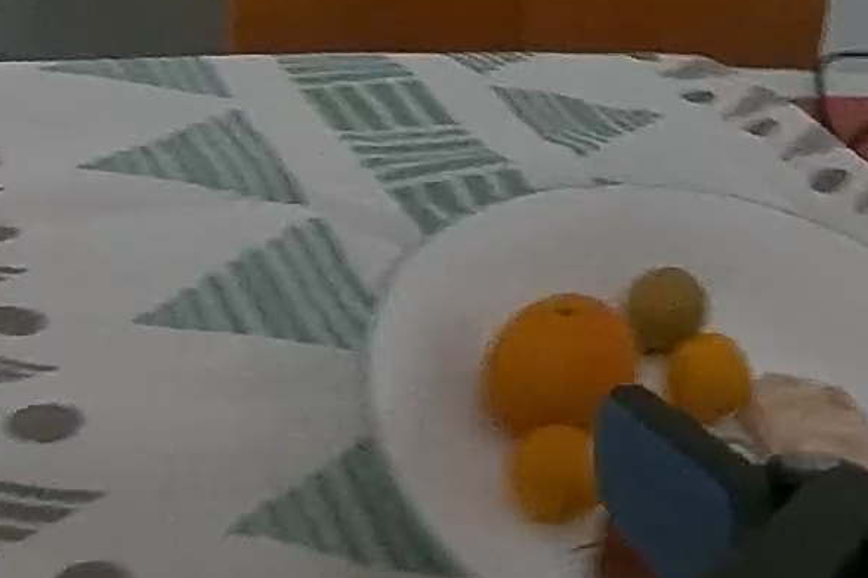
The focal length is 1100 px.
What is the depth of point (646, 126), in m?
0.462
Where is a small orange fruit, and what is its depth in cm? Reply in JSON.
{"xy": [567, 351], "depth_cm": 26.9}
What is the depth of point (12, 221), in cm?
34.6
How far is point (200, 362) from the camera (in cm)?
29.8
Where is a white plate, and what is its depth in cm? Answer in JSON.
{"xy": [814, 303], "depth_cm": 31.5}
